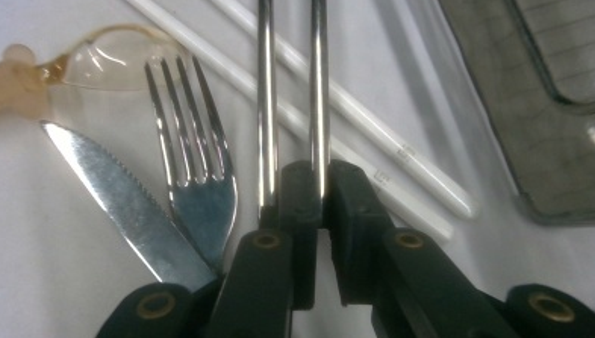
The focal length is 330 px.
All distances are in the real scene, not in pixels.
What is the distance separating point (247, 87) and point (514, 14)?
0.289 feet

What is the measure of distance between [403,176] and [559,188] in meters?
0.046

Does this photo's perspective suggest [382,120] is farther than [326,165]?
Yes

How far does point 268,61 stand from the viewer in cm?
11.5

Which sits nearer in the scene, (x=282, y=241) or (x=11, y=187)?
(x=282, y=241)

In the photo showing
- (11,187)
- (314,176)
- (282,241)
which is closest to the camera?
(282,241)

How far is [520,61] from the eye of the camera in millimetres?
101

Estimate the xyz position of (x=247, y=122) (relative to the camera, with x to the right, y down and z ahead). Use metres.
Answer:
(-0.019, -0.017, 0.122)

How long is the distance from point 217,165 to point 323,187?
4.4 centimetres

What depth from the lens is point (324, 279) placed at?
0.338ft

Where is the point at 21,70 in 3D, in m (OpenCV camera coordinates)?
(-0.093, -0.033, 0.108)

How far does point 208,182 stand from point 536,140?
108mm

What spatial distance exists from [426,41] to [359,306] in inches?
4.06

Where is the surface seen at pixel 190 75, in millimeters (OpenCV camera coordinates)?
(-41, -36, 124)

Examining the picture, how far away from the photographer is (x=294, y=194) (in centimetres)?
8.2

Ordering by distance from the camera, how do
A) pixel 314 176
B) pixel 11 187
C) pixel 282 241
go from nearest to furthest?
pixel 282 241, pixel 314 176, pixel 11 187

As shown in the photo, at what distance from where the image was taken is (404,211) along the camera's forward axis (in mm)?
118

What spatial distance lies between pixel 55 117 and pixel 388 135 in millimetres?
124

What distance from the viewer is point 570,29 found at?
13.1cm

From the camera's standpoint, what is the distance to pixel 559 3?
13.3 cm

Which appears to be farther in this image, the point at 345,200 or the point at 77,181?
the point at 77,181

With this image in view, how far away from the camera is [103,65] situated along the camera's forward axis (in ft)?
0.402

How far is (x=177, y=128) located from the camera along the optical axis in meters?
0.120
